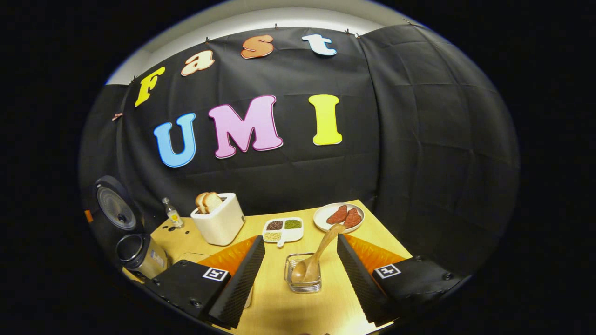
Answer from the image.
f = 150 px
The distance between the camera and the point at (249, 197) comes out to 745 mm.
Measured point to point, the point at (241, 142) and the point at (388, 131) are 825 mm apart.
The depth of the point at (267, 107) is 656 mm.
Measured from the camera, the closer of the point at (388, 131) and the point at (249, 219) is the point at (249, 219).
In camera coordinates, the point at (241, 142) has a depth of 673 mm.
Looking through the camera, the point at (414, 144) is about 618 mm away.
The distance between the lens and the point at (285, 215) is 644 mm.
